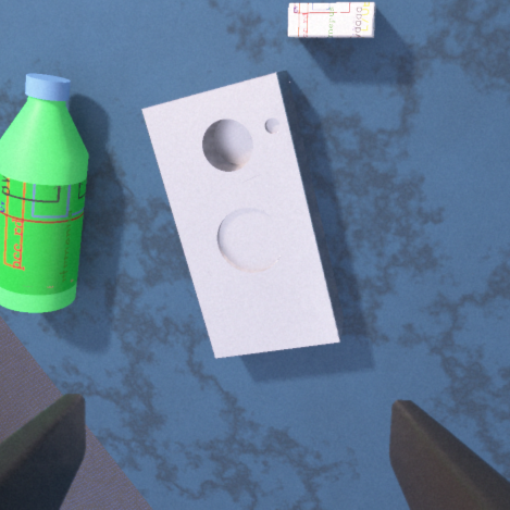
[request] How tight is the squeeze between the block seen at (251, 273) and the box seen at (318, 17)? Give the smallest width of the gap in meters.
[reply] Approx. 0.02 metres.
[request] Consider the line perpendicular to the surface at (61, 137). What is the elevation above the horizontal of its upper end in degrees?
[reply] Approx. 27°.
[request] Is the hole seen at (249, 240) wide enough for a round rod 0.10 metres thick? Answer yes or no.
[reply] No.
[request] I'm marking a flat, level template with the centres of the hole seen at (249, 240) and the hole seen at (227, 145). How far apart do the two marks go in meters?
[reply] Approx. 0.07 metres.
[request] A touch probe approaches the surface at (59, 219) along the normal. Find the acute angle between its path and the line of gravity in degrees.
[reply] Approx. 55°.
